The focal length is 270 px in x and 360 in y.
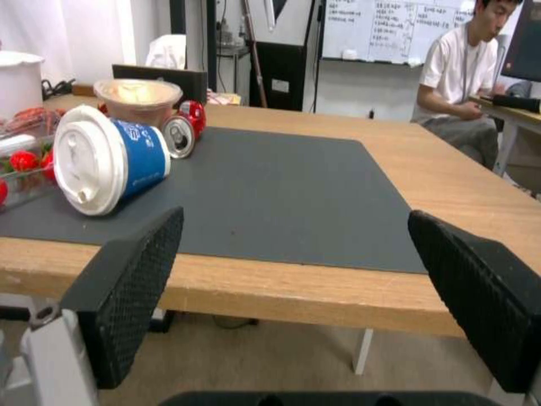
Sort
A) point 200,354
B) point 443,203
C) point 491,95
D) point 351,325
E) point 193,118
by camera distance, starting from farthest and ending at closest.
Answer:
point 491,95 > point 200,354 > point 193,118 > point 443,203 > point 351,325

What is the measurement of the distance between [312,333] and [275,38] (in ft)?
6.943

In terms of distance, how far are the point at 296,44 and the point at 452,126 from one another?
4.864ft

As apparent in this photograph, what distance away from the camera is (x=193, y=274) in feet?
0.810

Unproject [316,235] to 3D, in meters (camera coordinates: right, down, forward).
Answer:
(0.050, 0.027, 0.307)

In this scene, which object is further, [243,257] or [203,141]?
[203,141]

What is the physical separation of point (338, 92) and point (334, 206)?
265.8cm

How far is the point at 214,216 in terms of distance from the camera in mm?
326

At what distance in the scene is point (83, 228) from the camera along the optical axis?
288 mm

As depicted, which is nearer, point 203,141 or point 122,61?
point 203,141

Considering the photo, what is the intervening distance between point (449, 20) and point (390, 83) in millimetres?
608

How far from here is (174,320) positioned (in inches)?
47.12

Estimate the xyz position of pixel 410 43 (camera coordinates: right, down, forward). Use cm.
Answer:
(121.1, -105.5, 238.8)

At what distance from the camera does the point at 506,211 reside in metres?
0.385

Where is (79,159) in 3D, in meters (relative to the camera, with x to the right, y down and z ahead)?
(-0.204, -0.035, 0.286)

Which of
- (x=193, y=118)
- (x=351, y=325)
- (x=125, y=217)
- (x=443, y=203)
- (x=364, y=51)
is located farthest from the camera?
(x=364, y=51)

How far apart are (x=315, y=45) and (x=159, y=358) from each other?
228.0cm

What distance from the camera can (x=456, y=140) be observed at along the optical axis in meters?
1.672

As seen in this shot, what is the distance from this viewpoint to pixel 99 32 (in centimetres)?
74.4

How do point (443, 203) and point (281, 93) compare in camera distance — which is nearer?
point (443, 203)

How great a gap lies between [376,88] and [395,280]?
2.858 meters

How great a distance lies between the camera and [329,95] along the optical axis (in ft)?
9.268

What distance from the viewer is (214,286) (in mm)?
237
